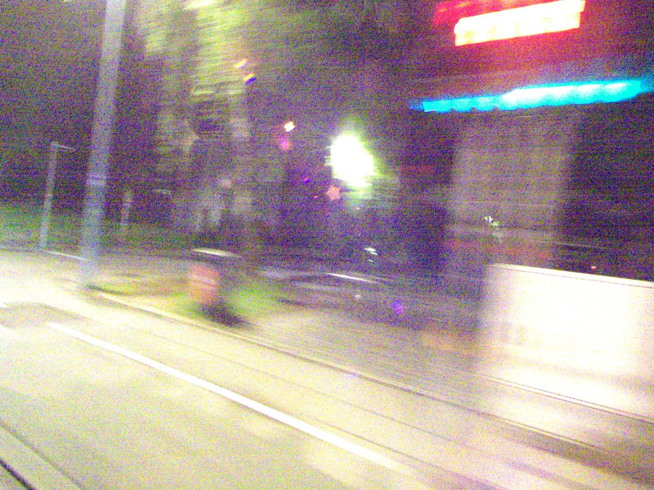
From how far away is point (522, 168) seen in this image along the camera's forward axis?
8.17 ft

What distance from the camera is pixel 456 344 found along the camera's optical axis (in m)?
6.77

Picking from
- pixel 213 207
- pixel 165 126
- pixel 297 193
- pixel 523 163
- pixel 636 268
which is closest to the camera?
pixel 523 163

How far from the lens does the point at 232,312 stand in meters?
6.70

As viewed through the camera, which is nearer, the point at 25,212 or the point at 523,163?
the point at 523,163

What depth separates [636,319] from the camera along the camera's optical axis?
10.9 ft

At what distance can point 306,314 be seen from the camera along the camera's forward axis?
7834 millimetres

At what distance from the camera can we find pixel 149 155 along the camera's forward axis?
29.9 meters

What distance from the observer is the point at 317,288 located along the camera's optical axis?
12.9m

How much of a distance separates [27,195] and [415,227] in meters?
27.4

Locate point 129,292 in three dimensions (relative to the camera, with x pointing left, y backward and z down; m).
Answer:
(4.21, -9.09, 0.98)

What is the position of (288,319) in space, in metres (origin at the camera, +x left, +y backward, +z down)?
(0.66, -7.17, 1.23)

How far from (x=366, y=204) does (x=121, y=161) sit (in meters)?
17.8

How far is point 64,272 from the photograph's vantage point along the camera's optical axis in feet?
35.1

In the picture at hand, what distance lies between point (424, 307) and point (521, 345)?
7053 mm

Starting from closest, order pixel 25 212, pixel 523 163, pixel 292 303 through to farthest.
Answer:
pixel 523 163, pixel 292 303, pixel 25 212

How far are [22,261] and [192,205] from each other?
20.0m

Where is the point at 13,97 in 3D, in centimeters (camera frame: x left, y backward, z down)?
(1499, -2095, -678)

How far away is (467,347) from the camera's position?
6.59 meters

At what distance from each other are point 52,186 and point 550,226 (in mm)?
28574

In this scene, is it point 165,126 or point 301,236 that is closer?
point 165,126

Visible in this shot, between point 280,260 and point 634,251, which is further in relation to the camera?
point 280,260

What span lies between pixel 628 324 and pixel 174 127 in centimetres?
994
